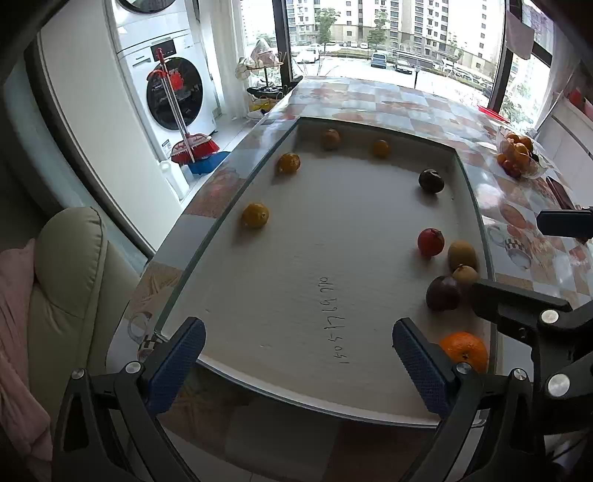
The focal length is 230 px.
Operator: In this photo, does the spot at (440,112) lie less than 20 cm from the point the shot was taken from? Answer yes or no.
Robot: No.
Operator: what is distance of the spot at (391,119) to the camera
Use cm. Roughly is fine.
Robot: 33 cm.
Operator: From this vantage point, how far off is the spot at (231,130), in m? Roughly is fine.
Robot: 1.48 m.
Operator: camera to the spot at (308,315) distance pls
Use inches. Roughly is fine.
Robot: 6 in.
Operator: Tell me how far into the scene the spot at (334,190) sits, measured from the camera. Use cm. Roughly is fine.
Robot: 22 cm.
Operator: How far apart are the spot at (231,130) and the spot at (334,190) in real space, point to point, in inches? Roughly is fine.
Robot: 63 in.
